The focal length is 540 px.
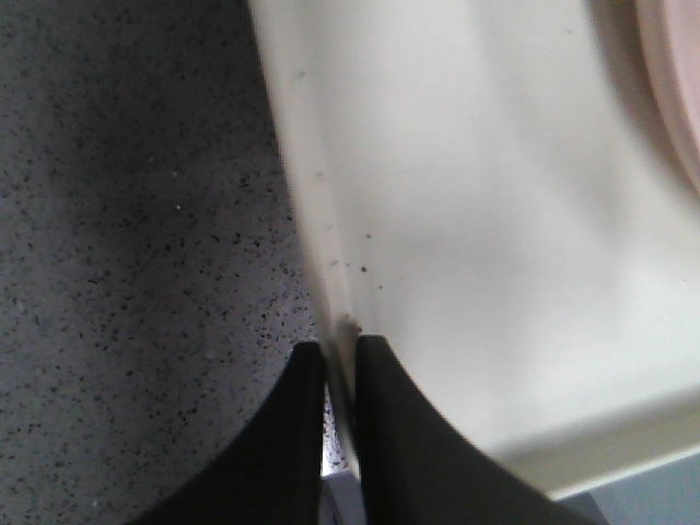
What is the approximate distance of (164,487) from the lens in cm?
22.8

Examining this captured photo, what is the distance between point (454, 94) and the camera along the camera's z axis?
0.134m

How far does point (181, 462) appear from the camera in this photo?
229 mm

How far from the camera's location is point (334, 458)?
0.240 metres

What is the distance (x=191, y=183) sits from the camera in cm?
22.4

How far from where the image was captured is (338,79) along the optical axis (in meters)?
0.133

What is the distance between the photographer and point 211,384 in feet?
0.746

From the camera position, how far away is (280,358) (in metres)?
0.231

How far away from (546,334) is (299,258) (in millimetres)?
111

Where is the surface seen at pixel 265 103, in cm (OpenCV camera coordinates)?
(-2.9, -5.8, 22.8)

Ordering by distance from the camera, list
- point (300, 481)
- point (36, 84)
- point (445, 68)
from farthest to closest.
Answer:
point (36, 84), point (445, 68), point (300, 481)

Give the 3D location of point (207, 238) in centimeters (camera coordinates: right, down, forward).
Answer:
(-5.3, 0.0, 22.5)

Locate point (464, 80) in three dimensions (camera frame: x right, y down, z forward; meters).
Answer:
(0.032, -0.039, 0.134)

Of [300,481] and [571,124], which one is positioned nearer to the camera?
[300,481]

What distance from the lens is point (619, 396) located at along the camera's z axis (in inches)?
6.02

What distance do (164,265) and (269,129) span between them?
2.81 inches

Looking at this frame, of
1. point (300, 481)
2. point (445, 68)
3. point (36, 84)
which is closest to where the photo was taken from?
point (300, 481)

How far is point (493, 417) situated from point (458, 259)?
0.146 feet

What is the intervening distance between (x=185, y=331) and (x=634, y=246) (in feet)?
0.549

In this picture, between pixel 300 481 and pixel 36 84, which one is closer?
pixel 300 481

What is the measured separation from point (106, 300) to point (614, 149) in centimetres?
19.0

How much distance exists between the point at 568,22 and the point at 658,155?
0.138 ft

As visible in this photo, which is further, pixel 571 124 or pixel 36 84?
pixel 36 84
